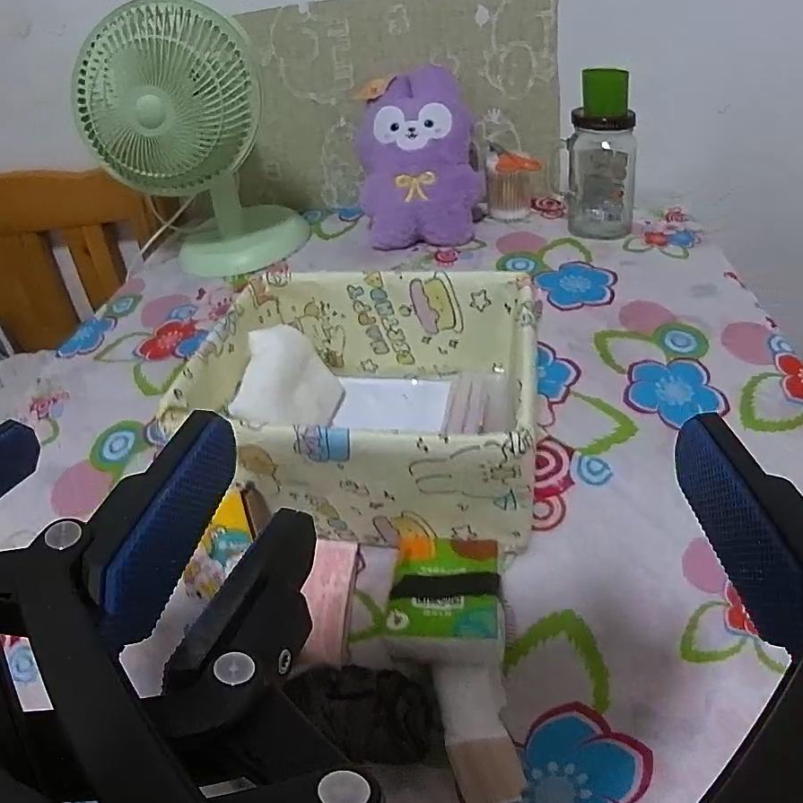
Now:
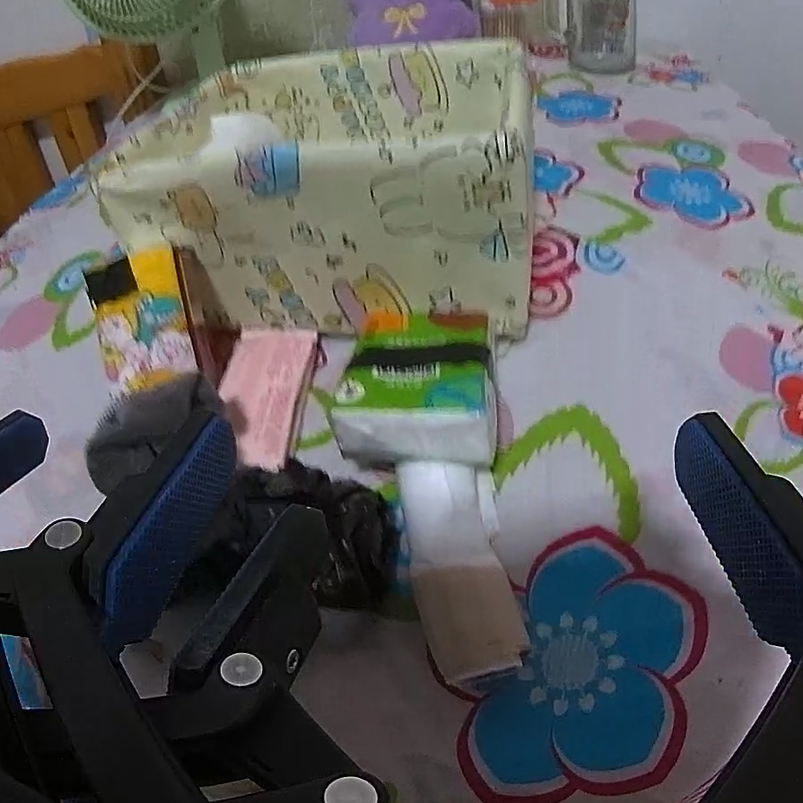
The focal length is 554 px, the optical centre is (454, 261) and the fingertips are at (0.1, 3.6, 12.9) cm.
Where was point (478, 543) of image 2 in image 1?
[492, 721]
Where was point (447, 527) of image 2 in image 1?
[470, 711]
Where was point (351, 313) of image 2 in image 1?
[386, 535]
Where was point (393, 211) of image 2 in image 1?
[426, 480]
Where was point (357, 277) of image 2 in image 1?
[394, 515]
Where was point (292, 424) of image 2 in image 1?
[344, 625]
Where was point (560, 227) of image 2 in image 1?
[557, 438]
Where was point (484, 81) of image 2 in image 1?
[494, 307]
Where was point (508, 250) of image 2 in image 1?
[516, 504]
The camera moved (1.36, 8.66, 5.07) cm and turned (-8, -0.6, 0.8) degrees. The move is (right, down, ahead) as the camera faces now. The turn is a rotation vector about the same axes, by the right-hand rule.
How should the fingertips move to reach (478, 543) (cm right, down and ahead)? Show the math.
In image 1: (492, 721)
Lens distortion: too large to triangulate
Depth ≈ 15.3 cm
Right of the camera ≈ 0.8 cm
Down from the camera ≈ 8.6 cm
Offset = (right, down, depth) - fingertips = (0.8, 8.6, 15.3) - (0.1, 3.6, 12.9) = (0.7, 5.0, 2.4) cm
Between the fingers? no
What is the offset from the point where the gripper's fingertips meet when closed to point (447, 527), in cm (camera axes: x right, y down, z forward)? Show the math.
In image 1: (470, 711)
Lens distortion: too large to triangulate
Depth ≈ 15.4 cm
Right of the camera ≈ -0.2 cm
Down from the camera ≈ 8.0 cm
Offset = (right, down, depth) - fingertips = (-0.2, 8.0, 15.4) - (0.1, 3.6, 12.9) = (-0.3, 4.4, 2.5) cm
Between the fingers? no
